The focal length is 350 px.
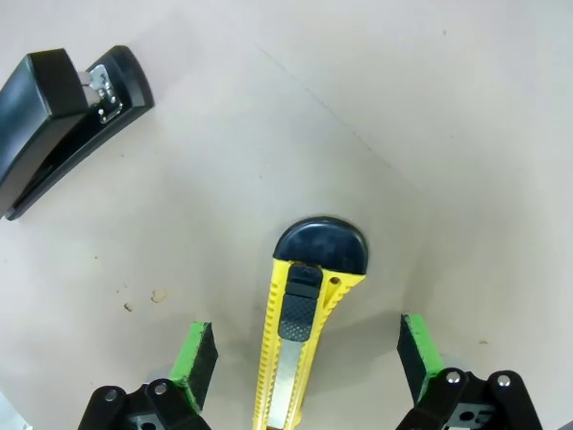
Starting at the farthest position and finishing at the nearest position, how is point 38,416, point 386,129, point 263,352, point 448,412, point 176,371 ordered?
point 38,416
point 263,352
point 386,129
point 176,371
point 448,412

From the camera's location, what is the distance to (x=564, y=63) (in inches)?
4.09

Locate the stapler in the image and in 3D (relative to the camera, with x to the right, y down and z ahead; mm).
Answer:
(51, 123), at (-75, -30, 91)

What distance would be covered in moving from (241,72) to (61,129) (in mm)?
71

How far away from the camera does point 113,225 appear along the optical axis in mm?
154

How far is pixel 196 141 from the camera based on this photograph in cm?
13.7

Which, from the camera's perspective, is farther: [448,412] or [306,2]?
[306,2]

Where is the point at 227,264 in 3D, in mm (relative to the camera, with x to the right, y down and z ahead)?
(-26, 21, 151)

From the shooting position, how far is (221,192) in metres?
0.142

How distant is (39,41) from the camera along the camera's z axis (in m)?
0.132

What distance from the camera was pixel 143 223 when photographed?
151 mm

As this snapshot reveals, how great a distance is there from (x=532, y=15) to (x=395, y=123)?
0.266ft

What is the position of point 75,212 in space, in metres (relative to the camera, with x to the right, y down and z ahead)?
(-0.108, -0.002, 0.155)

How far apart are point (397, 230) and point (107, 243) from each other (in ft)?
0.447

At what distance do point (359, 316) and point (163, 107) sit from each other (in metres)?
0.125

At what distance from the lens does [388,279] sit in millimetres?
143

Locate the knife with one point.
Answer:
(292, 360)

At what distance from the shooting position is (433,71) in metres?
0.116

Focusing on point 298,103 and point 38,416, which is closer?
point 298,103
